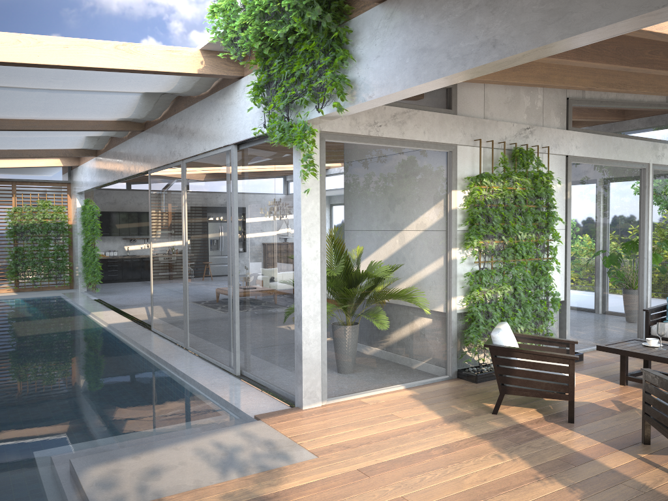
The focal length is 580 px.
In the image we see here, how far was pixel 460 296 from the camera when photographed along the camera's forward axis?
6625 mm

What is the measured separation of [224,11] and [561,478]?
477 cm

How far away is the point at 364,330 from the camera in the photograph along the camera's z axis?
594 centimetres

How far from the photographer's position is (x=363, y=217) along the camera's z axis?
19.3ft

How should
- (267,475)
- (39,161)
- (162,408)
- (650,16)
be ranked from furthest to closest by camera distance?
(39,161)
(162,408)
(267,475)
(650,16)

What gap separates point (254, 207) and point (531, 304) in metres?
3.54

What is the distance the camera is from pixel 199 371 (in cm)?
710

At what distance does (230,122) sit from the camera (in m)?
6.76

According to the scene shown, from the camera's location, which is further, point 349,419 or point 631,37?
point 631,37

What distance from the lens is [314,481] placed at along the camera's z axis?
13.0 feet

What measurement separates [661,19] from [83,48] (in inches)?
194

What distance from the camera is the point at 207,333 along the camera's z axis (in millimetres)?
7660

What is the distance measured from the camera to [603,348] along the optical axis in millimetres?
6331

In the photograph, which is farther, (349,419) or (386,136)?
(386,136)

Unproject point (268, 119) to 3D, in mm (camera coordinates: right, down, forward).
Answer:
(-673, -1342, 5934)

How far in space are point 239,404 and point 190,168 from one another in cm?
368

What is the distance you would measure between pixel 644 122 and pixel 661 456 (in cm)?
589

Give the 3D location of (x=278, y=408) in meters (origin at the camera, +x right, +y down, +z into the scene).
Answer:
(-0.54, 1.54, 5.63)

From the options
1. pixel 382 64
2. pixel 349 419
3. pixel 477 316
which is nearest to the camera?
pixel 382 64

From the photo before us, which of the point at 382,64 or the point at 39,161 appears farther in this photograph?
the point at 39,161

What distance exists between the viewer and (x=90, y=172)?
46.5 ft

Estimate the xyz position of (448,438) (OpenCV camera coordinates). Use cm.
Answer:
(94, 154, 473)

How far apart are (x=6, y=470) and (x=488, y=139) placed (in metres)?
5.71
